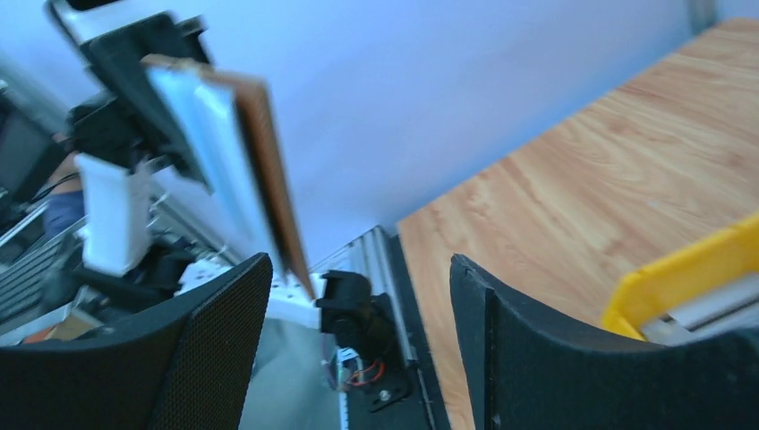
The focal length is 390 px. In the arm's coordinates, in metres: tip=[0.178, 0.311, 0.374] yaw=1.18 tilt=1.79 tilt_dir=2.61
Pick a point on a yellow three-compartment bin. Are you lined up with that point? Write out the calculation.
Yellow three-compartment bin: at (707, 264)
Where the gripper would land if lowered vertically: below the image
Offset right in the image: about 0.198 m
Offset up in the image: about 0.163 m
Image right, in the arm's axes = (cos(yaw), sin(yaw)) = (cos(1.18), sin(1.18)) = (0.381, 0.925)
Image up, in the arm's axes = (-sin(yaw), cos(yaw)) = (-0.925, 0.381)
Move = offset right * image right + offset up * image up = 0.198 * (0.381, 0.925) + 0.163 * (-0.925, 0.381) = (-0.075, 0.245) m
Goal = tip + move = (0.178, 0.311) + (-0.075, 0.245) = (0.103, 0.556) m
Distance to move = sqrt((-0.075)^2 + 0.245^2) = 0.256 m
Lined up (within 0.02 m)? 0.256 >= 0.02, so no
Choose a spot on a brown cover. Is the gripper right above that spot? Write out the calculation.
Brown cover: at (251, 93)
Where the gripper would land if lowered vertically: below the image
Offset right in the image: about -0.006 m
Offset up in the image: about 0.032 m
Image right, in the arm's axes = (cos(yaw), sin(yaw)) = (cos(1.18), sin(1.18)) = (0.381, 0.925)
Image up, in the arm's axes = (-sin(yaw), cos(yaw)) = (-0.925, 0.381)
Move = offset right * image right + offset up * image up = -0.006 * (0.381, 0.925) + 0.032 * (-0.925, 0.381) = (-0.032, 0.007) m
Goal = tip + move = (0.178, 0.311) + (-0.032, 0.007) = (0.146, 0.318) m
Distance to move = sqrt((-0.032)^2 + 0.007^2) = 0.033 m
Lined up (within 0.02 m)? 0.033 >= 0.02, so no
